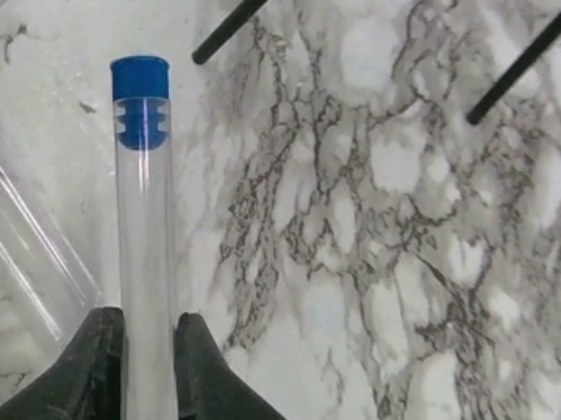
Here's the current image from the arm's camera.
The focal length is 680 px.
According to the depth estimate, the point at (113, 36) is 23.9 cm from the camera.
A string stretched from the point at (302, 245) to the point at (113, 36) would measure 10.1 cm.
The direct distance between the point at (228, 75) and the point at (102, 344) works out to 15.6 cm.
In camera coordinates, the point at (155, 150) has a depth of 14.8 cm.
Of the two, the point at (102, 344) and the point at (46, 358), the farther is the point at (46, 358).
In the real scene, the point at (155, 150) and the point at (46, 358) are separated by 9.9 cm, point to point.
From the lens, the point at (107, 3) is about 24.1 cm away.
